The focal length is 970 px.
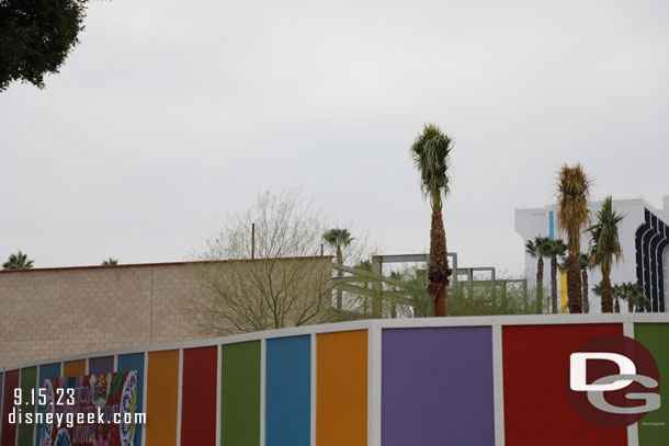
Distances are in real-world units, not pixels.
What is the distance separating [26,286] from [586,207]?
24.2 m

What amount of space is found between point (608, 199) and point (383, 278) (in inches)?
368

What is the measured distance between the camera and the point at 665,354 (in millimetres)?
10961

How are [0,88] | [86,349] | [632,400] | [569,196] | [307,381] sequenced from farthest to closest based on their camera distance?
[86,349]
[569,196]
[0,88]
[307,381]
[632,400]

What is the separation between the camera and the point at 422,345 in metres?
11.8

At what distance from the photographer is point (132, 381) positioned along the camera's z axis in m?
18.1

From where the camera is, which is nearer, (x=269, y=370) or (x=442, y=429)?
(x=442, y=429)

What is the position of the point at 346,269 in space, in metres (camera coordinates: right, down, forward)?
(0.44, 1.77, 37.38)

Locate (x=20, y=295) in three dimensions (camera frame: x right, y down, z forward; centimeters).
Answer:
(-1390, 320, 4300)

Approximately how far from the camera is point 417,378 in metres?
11.8

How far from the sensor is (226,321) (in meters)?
37.5

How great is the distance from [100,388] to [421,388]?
31.8ft

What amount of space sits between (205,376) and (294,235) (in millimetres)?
21595

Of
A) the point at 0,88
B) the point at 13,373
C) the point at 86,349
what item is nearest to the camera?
the point at 0,88

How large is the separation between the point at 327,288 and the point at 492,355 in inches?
977

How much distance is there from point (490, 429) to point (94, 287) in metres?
33.1

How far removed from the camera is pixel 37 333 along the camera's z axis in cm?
4234

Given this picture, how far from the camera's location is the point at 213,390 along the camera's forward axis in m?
15.5

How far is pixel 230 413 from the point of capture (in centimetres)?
1494

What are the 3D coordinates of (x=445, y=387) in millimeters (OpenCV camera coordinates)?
(1337, 1976, 11672)

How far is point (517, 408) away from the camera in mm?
11367

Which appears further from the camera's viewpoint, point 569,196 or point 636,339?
point 569,196
